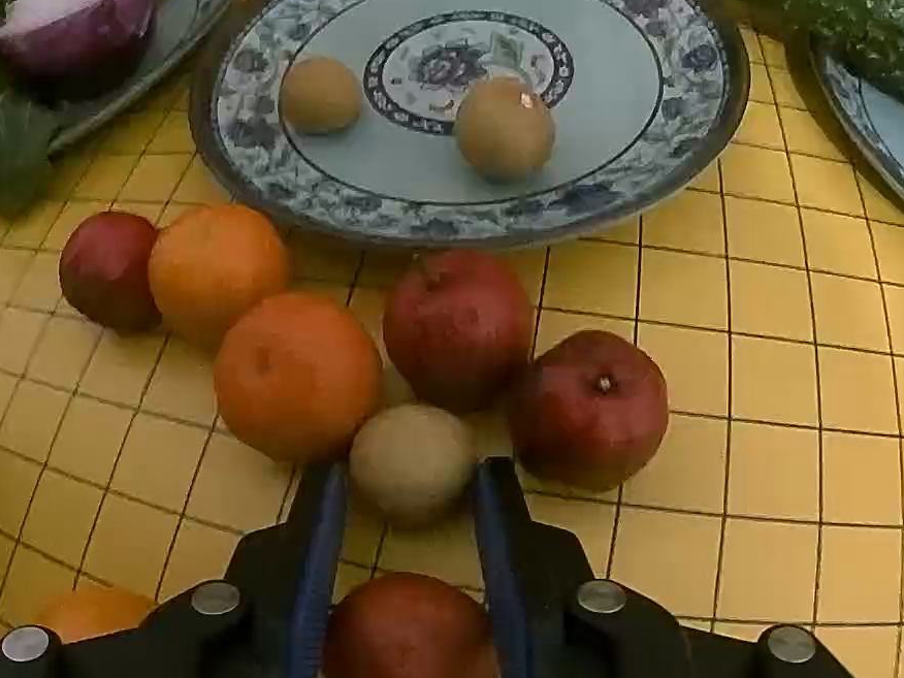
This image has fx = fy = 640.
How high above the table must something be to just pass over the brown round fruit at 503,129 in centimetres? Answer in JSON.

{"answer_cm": 2.9}

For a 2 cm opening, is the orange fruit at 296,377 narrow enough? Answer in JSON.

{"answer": false}

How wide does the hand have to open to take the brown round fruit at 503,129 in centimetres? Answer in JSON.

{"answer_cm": 2.4}

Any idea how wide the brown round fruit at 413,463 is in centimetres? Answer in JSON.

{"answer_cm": 2.3}

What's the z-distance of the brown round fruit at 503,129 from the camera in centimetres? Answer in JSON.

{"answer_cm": 14.7}

